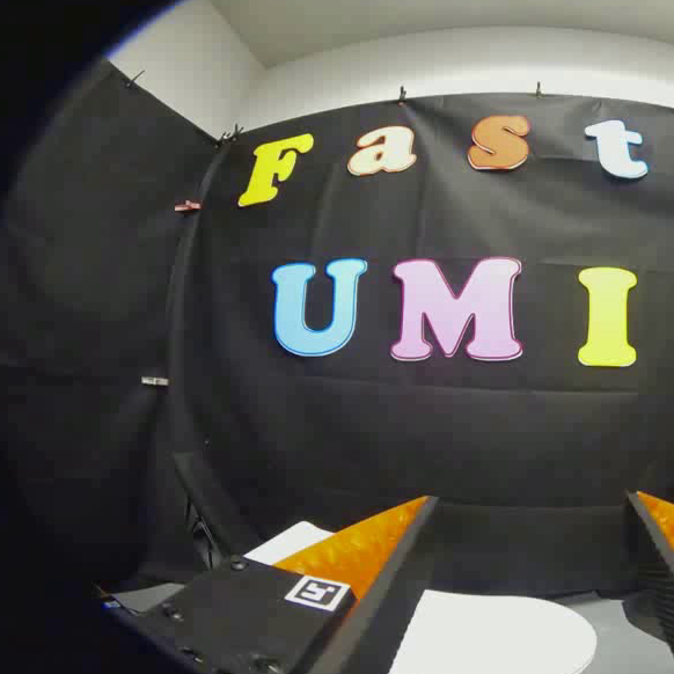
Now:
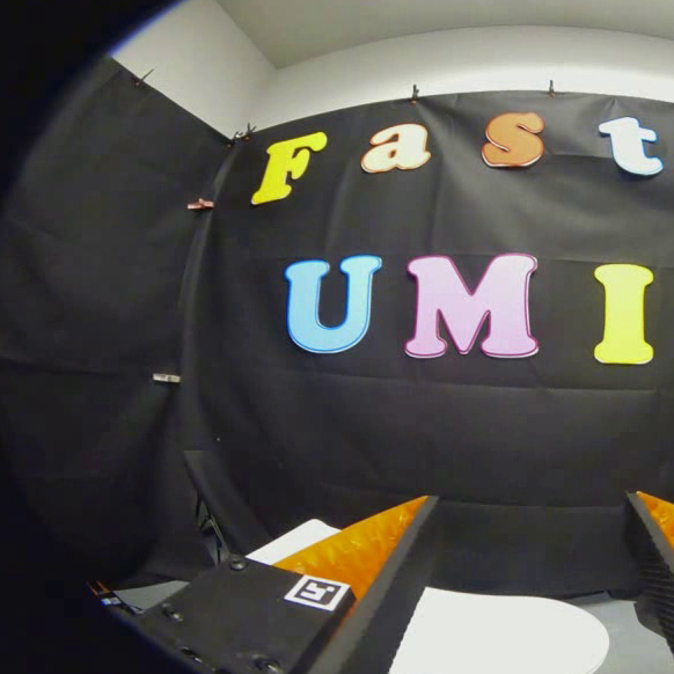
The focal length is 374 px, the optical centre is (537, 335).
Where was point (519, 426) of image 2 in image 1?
[504, 428]
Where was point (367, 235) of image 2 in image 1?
[353, 238]
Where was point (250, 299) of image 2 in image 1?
[238, 302]
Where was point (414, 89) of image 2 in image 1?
[401, 91]
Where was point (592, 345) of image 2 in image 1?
[576, 348]
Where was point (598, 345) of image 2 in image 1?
[581, 348]
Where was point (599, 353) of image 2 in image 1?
[582, 356]
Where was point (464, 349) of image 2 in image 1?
[450, 352]
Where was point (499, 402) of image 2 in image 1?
[485, 404]
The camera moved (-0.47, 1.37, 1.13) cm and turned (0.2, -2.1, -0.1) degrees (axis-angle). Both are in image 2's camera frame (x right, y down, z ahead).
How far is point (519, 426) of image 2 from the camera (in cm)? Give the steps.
Match in image 1: (504, 428)
Lens distortion: too large to triangulate
Estimated depth ≈ 100.0 cm
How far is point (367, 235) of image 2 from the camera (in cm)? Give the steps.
Match in image 1: (353, 238)
Lens distortion: too large to triangulate
Estimated depth ≈ 102.7 cm
